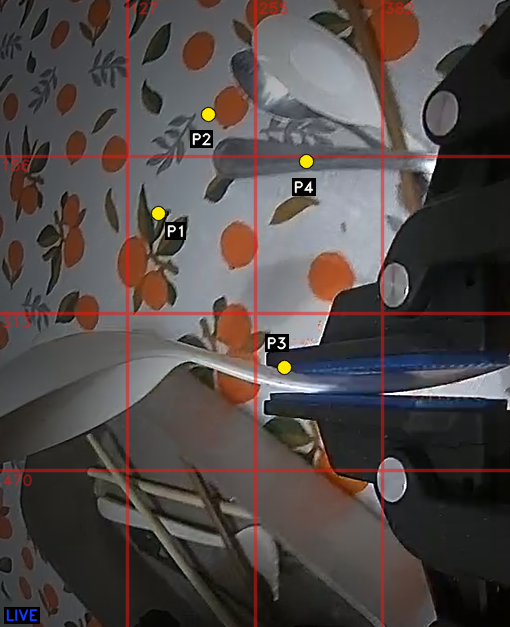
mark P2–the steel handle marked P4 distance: 6.2 cm
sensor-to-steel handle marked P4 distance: 22.9 cm
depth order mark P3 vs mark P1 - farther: mark P1
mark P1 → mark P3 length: 18.3 cm
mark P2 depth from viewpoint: 25.9 cm
